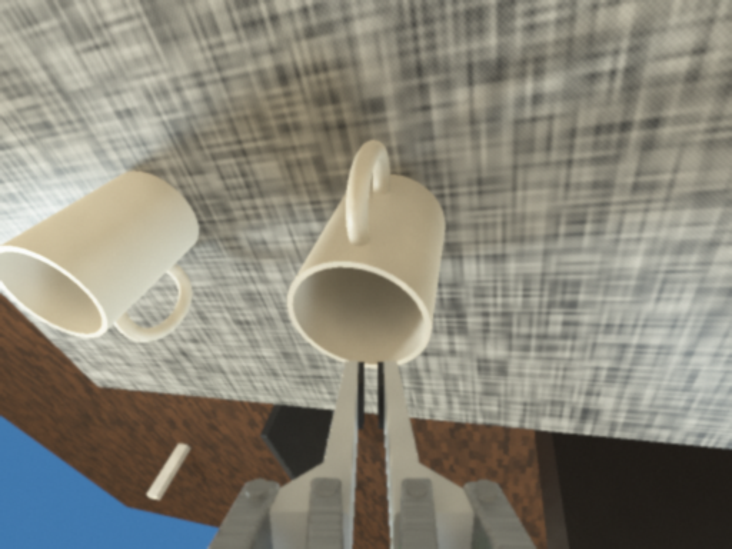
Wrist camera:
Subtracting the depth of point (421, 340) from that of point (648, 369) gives 9.6 cm.
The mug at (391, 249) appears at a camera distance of 17.8 cm.
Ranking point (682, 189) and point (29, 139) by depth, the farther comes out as point (29, 139).
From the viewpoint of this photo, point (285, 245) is 29.5 cm away.
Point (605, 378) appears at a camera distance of 30.4 cm.
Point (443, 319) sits 30.5 cm from the camera.
